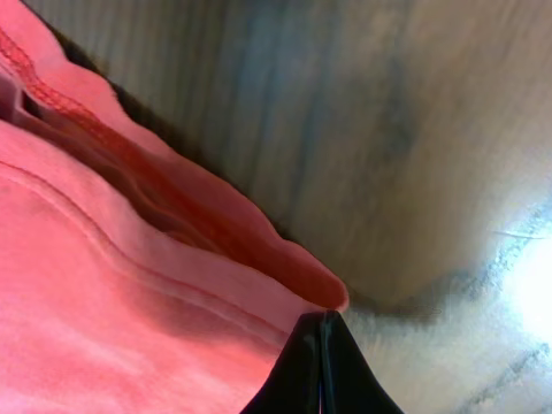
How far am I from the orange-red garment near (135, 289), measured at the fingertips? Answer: 0.054 m.
